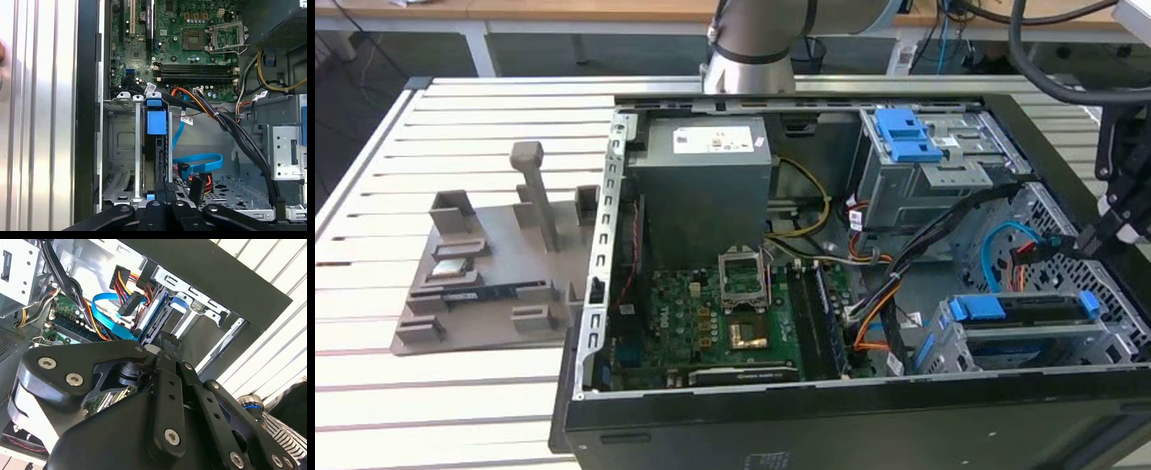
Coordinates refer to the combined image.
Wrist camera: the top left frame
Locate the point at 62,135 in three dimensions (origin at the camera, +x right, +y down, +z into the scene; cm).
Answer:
(-17.4, 3.3, 36.6)

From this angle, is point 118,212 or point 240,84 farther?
point 240,84

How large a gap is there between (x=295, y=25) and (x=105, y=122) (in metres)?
0.33

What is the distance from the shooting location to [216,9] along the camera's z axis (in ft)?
1.21

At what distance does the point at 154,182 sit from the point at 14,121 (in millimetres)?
314

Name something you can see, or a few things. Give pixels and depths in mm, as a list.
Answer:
- motherboard (192, 43): 363 mm

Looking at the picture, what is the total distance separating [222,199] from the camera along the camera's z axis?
0.27 meters

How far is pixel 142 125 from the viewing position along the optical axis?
0.22 m

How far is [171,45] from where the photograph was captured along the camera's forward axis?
36.4 centimetres

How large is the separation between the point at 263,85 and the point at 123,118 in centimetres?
26.2

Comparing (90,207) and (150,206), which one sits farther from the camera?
(90,207)

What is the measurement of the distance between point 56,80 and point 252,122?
1.190ft

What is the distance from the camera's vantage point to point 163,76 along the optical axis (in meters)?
0.35

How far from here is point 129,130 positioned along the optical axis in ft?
1.21

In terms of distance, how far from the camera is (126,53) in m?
0.36

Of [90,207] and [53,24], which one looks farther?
[53,24]

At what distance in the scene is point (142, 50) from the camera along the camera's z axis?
36.2 centimetres

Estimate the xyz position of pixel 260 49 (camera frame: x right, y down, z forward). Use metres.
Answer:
(0.199, -0.127, 0.346)
